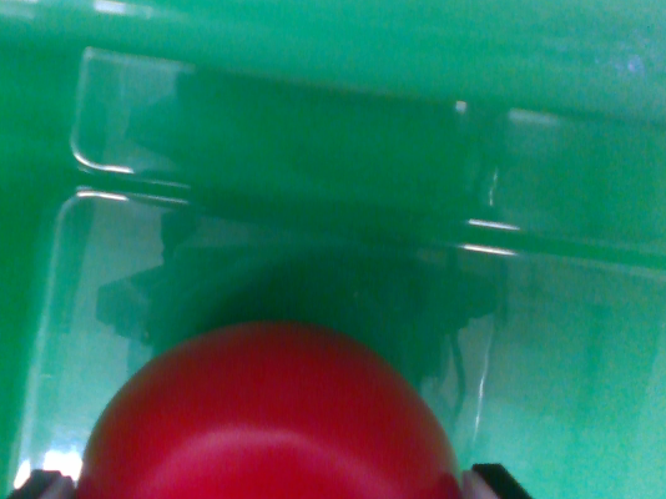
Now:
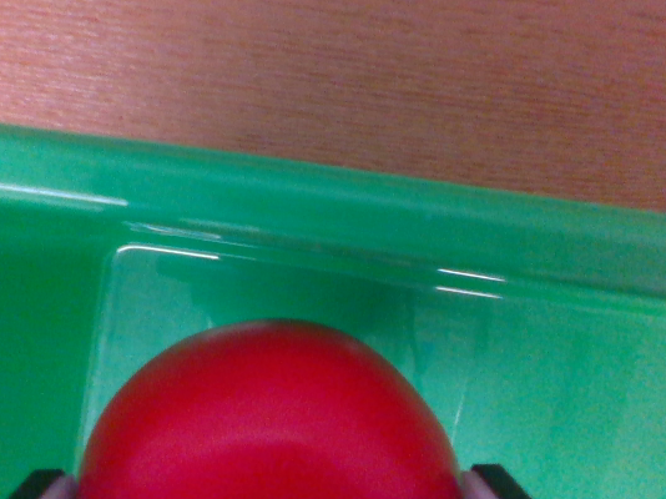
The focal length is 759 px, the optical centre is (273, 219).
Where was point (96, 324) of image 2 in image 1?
[38, 300]
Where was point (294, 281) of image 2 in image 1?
[306, 243]
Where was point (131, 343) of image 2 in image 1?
[86, 326]
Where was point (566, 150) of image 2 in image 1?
out of view
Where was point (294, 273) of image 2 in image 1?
[306, 232]
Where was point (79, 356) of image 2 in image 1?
[12, 342]
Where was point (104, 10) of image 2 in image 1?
out of view
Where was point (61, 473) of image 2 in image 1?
on the gripper
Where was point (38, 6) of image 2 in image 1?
out of view
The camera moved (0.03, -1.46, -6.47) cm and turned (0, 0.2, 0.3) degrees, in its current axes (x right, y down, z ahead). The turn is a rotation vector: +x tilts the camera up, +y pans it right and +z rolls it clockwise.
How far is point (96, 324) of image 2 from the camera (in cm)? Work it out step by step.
Same point in image 1: (38, 300)
Lens distortion: small
Without the rotation = (38, 300) rotated by (0, -0.2, -0.3) degrees = (36, 301)
Parallax in x = 36 - 96 = -60 px
Pixels from centre = 36 - 273 = -237 px
Depth = (focal length × move right - pixels from centre × move ahead) / parallax = (759 × 0.03 - (-237) × (-6.47)) / (-60) = (22.77 - 1533.39) / (-60) = -1510.62 / (-60) = 25.2 cm
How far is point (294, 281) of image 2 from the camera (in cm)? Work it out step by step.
Same point in image 1: (306, 243)
Lens distortion: small
Without the rotation = (306, 243) rotated by (0, -0.2, -0.3) degrees = (303, 243)
Parallax in y = 243 - 281 = -38 px
Pixels from centre = 243 - 219 = 24 px
Depth = (focal length × move down - pixels from centre × move ahead) / parallax = (759 × (-1.46) - 24 × (-6.47)) / (-38) = (-1108.14 - (-155.28)) / (-38) = -952.86 / (-38) = 25.1 cm
